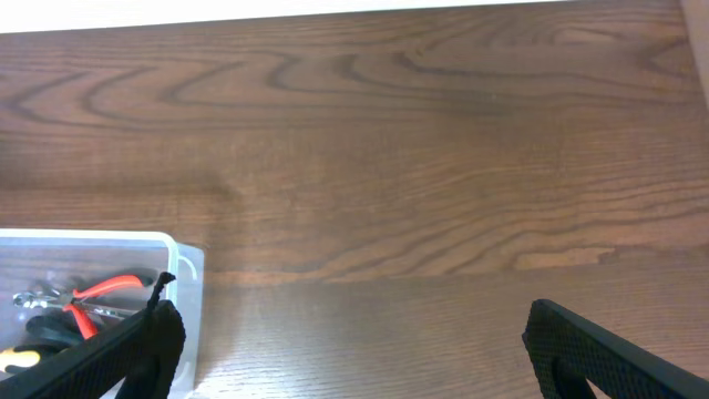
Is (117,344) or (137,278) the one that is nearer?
(117,344)

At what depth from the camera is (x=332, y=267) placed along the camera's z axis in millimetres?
421

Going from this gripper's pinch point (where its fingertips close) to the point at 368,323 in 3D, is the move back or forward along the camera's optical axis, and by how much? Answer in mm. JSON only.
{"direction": "forward", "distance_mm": 314}

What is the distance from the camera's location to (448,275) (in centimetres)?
41.8

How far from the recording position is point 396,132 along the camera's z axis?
0.452 m

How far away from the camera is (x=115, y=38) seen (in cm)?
48.2

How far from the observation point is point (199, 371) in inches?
15.73

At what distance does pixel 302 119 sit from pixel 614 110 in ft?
1.307

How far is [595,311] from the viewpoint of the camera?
16.09 inches

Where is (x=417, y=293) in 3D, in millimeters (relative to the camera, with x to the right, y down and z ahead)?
(76, 110, 414)

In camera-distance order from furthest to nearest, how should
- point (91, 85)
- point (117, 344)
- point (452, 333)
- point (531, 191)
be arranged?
point (91, 85)
point (531, 191)
point (452, 333)
point (117, 344)

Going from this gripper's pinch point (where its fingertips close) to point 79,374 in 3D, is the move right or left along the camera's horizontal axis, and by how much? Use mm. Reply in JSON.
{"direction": "left", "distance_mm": 47}

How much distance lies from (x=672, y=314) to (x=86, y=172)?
719mm

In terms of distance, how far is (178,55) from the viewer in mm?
476

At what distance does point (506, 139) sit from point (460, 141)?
5.9 cm

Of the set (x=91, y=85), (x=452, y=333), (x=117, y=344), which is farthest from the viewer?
(x=91, y=85)

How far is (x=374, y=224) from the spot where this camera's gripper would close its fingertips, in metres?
0.337

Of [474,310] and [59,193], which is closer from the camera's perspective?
[474,310]

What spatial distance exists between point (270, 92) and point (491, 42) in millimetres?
299

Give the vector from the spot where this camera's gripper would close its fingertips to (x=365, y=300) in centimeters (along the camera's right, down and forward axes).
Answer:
(1.6, 8.4, 31.8)

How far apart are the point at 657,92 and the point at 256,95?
51.9 centimetres

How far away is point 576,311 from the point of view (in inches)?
16.09

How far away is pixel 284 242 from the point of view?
1.401 ft

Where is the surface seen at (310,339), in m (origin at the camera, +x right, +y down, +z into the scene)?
(-0.046, 0.160, 0.405)

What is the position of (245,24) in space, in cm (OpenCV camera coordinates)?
(-14.3, -23.4, 48.4)

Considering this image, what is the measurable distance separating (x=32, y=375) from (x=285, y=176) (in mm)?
388

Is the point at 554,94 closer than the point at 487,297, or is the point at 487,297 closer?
the point at 487,297
